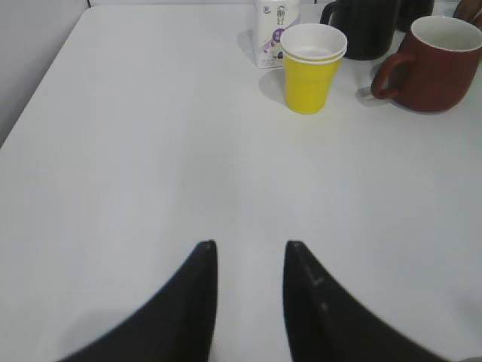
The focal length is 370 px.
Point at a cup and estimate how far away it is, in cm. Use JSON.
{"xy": [431, 72], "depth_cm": 40.5}
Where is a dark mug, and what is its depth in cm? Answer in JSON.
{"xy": [367, 22], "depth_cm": 48.4}
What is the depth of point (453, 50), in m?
0.385
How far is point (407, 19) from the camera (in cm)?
55.9
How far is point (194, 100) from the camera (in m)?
0.463
